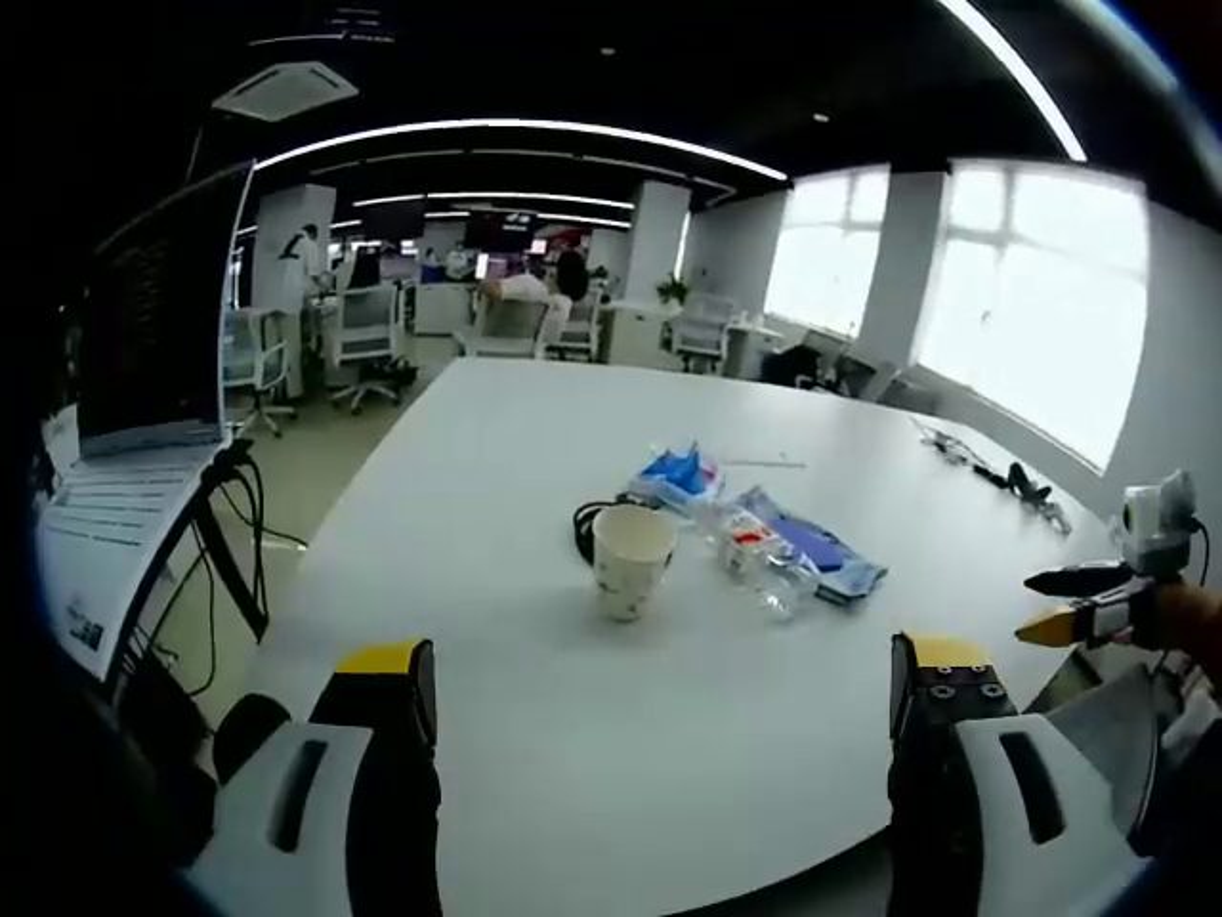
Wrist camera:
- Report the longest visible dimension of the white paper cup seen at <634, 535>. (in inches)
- 3.8 inches.
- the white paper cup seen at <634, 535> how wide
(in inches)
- 2.3 inches.
